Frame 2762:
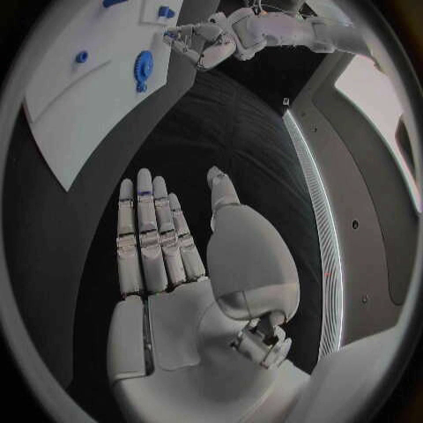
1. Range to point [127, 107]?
Relative to the camera, point [127, 107] sits at a depth of 18.3 cm.
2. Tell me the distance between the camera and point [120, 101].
By my estimate, point [120, 101] is 15.7 cm from the camera.
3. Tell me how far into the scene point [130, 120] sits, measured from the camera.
In this image, the depth of point [130, 120] is roughly 21.4 cm.
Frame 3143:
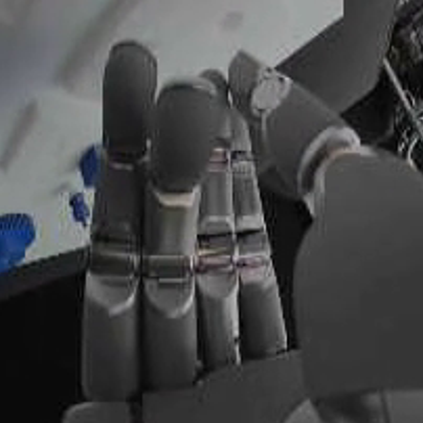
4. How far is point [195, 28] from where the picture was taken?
The z-distance from the camera to point [195, 28] is 15.2 cm.
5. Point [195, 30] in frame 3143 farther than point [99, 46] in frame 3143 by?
From the camera, point [195, 30] in frame 3143 is more distant than point [99, 46] in frame 3143 by 2.6 cm.
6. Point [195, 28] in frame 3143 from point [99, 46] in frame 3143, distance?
The actual distance between point [195, 28] in frame 3143 and point [99, 46] in frame 3143 is close to 5.6 cm.
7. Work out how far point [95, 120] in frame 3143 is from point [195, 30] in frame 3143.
The real-world distance between point [95, 120] in frame 3143 and point [195, 30] in frame 3143 is approximately 7.8 cm.
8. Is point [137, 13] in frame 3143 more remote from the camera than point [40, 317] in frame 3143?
no
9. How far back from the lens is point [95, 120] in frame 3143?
The estimated depth of point [95, 120] in frame 3143 from the camera is 17.5 cm.
